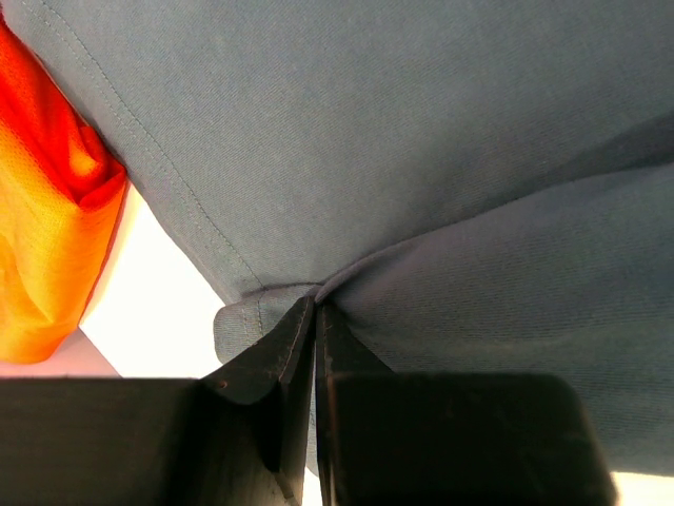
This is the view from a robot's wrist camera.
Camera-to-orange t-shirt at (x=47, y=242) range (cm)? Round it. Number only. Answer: 17
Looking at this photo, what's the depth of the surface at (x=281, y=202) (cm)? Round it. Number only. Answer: 13
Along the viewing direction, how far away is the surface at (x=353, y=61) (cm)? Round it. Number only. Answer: 10
